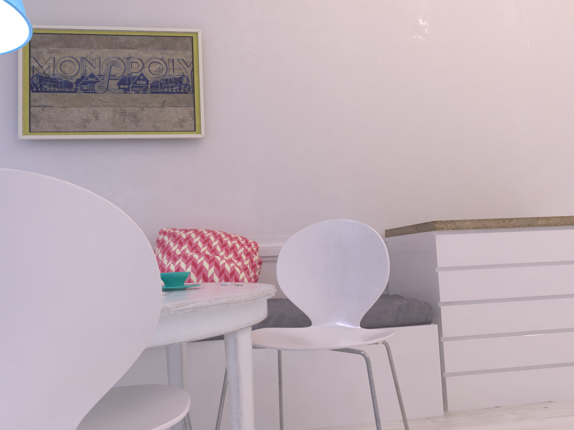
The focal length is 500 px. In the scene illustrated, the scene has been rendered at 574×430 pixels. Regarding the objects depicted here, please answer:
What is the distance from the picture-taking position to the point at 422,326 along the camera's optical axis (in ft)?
7.06

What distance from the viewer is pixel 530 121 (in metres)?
3.16

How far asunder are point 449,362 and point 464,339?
0.41 ft

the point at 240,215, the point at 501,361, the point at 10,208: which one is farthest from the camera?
the point at 240,215

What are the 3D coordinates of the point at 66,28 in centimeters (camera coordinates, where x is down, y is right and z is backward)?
(-102, -120, -271)

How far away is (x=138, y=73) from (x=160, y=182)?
2.02 feet

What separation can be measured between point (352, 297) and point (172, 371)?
0.69 meters

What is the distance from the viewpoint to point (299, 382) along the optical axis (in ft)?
6.72

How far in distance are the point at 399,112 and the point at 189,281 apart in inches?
65.2

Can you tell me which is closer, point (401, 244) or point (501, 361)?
point (501, 361)

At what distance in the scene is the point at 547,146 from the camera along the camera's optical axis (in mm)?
3162

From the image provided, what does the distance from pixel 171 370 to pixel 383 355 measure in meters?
0.89

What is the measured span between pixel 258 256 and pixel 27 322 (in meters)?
1.92

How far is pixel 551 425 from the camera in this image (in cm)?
195

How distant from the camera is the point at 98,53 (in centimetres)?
273

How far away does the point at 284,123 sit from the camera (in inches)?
115

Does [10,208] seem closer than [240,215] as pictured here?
Yes

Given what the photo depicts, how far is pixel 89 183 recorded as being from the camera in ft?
8.91

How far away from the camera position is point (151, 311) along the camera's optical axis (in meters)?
0.77

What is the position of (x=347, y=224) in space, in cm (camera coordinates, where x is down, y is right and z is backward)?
(4, 23, -186)

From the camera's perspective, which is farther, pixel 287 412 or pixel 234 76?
pixel 234 76

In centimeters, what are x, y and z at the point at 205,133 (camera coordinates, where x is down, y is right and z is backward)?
(-47, -47, -284)

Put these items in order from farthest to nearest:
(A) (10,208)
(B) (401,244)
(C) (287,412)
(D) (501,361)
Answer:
(B) (401,244) > (D) (501,361) > (C) (287,412) > (A) (10,208)
